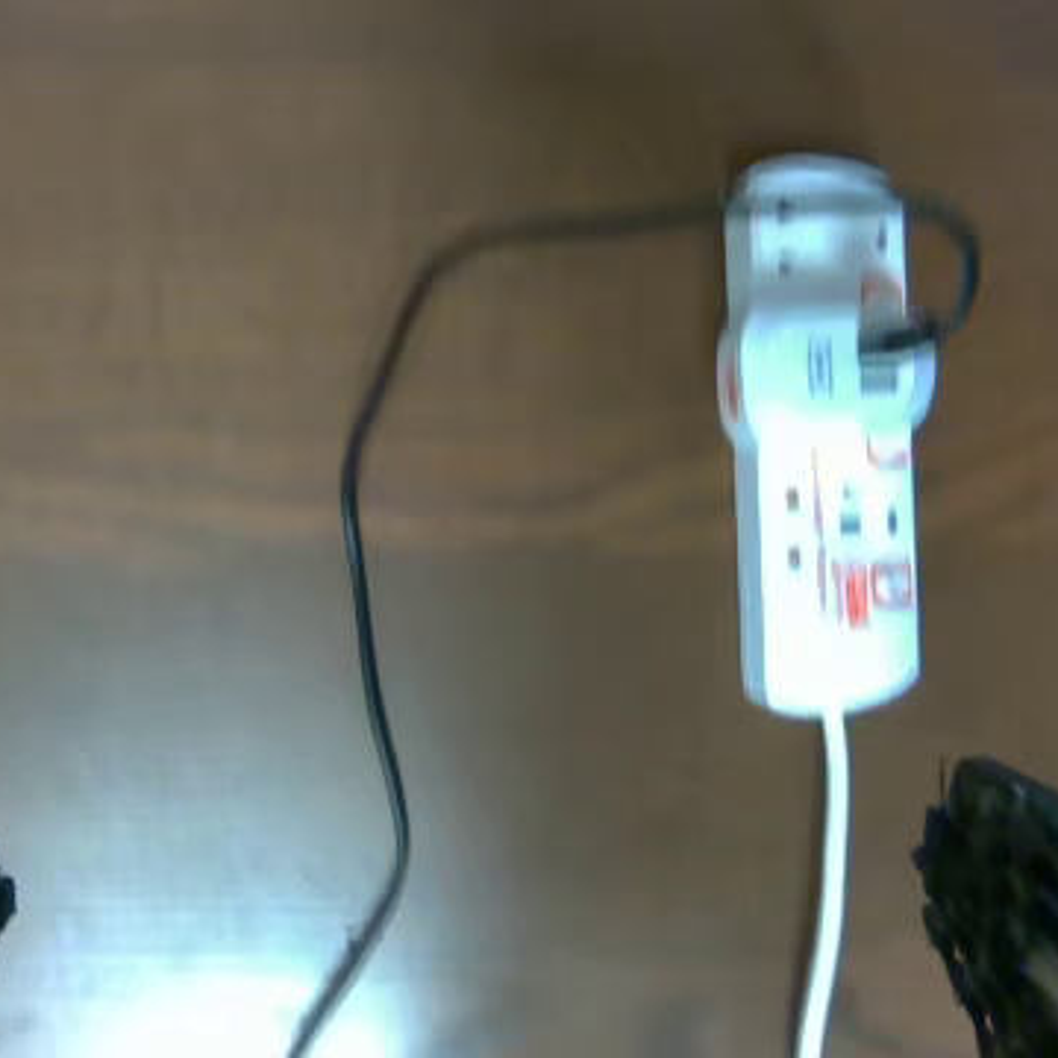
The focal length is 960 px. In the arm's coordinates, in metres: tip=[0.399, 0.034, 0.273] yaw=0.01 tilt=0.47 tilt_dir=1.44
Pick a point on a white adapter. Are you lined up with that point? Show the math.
White adapter: pixel (827, 395)
Spot straight below the gripper: (376, 641)
Gap right in the image ~ 0.153 m
Gap up in the image ~ 0.089 m
Image right, in the arm's axes = (cos(yaw), sin(yaw)) = (cos(0.01), sin(0.01)) = (1.000, 0.010)
Image up, in the arm's axes = (-sin(yaw), cos(yaw)) = (-0.010, 1.000)
Move = gap right * image right + gap up * image up = 0.153 * (1.000, 0.010) + 0.089 * (-0.010, 1.000) = (0.152, 0.091) m
Target = tip + move = (0.399, 0.034) + (0.152, 0.091) = (0.551, 0.125) m
Distance to move = sqrt(0.152**2 + 0.091**2) = 0.177 m
Lined up (within 0.02 m)? 0.177 >= 0.02, so no
